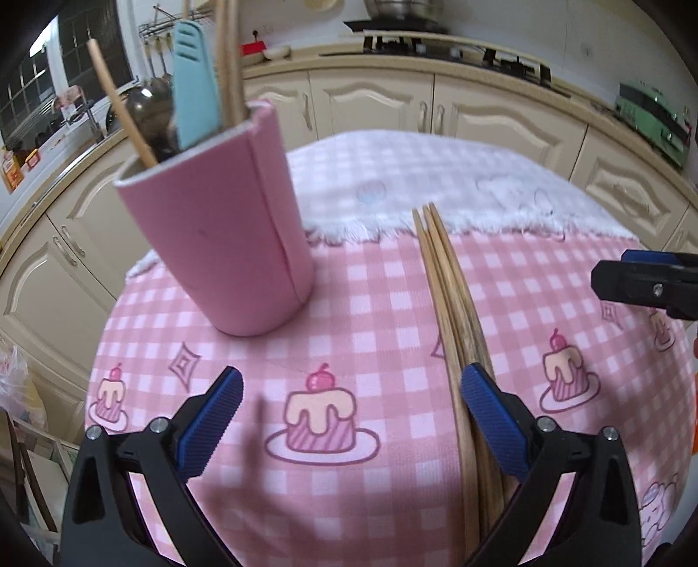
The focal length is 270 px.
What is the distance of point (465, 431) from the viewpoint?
109mm

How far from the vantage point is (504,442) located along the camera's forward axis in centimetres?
6.9

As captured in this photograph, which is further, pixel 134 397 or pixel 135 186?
pixel 134 397

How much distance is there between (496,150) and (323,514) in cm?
39.1

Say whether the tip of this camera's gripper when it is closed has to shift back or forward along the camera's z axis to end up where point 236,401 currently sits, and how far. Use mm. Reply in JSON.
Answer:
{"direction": "back", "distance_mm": 27}

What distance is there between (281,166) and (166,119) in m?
0.08

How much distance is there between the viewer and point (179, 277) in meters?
0.11

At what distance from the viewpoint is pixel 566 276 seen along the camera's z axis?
0.521 ft

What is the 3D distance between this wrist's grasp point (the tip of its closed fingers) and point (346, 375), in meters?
0.009

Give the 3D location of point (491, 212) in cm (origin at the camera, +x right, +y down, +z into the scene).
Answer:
(11.9, -6.8, 19.9)

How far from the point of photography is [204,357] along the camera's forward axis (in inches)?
5.62

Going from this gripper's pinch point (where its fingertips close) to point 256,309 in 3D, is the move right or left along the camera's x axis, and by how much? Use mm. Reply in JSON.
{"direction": "left", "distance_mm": 50}

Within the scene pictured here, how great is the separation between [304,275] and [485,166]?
23.7 centimetres

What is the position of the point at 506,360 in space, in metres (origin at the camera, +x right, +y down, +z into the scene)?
(0.087, 0.038, 0.130)

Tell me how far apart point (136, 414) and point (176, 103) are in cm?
18.7

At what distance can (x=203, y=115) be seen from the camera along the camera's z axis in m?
0.10

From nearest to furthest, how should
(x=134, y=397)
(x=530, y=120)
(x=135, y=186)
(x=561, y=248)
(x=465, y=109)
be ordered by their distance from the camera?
(x=135, y=186) < (x=134, y=397) < (x=561, y=248) < (x=530, y=120) < (x=465, y=109)

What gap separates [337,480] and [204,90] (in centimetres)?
20.9

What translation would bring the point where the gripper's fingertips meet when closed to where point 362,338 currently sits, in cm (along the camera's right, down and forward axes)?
(0.6, -0.9, 1.5)

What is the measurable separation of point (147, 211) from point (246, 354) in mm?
96

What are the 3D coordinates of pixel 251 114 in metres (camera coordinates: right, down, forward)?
(-0.051, -0.091, 0.108)

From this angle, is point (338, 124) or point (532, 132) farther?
point (338, 124)

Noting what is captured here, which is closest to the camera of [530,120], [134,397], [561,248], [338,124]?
[134,397]

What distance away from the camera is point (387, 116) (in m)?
0.66

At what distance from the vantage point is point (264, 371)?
13.7 centimetres

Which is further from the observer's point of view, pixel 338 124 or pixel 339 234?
pixel 338 124

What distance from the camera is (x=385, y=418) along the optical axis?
0.12 metres
